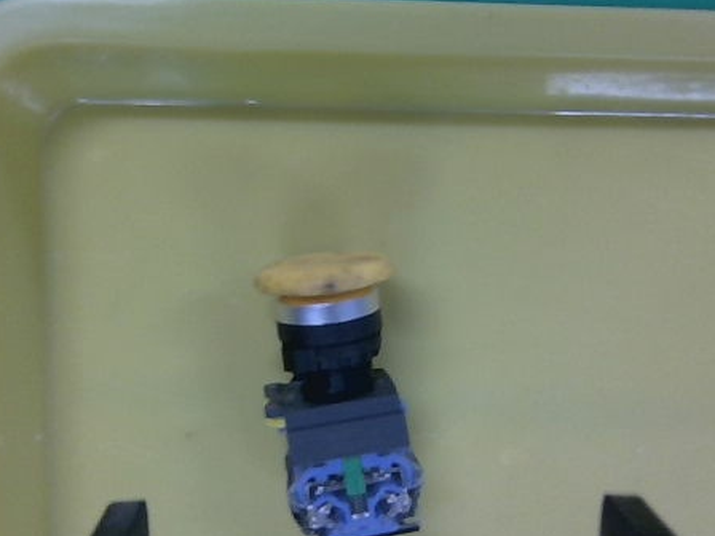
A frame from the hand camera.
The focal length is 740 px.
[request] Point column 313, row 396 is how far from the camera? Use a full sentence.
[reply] Seen from the camera, point column 313, row 396 lies at a depth of 0.199 m.
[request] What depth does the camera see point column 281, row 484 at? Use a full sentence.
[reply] Point column 281, row 484 lies at roughly 0.228 m from the camera.
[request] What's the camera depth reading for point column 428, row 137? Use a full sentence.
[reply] Relative to the camera, point column 428, row 137 sits at a depth of 0.224 m.
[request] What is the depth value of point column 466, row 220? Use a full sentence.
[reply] From where the picture was taken, point column 466, row 220 is about 0.227 m away.
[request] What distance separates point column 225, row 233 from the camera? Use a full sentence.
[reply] The depth of point column 225, row 233 is 0.220 m.
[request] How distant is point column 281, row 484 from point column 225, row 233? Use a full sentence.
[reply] The 3D distance between point column 225, row 233 and point column 281, row 484 comes to 0.079 m.
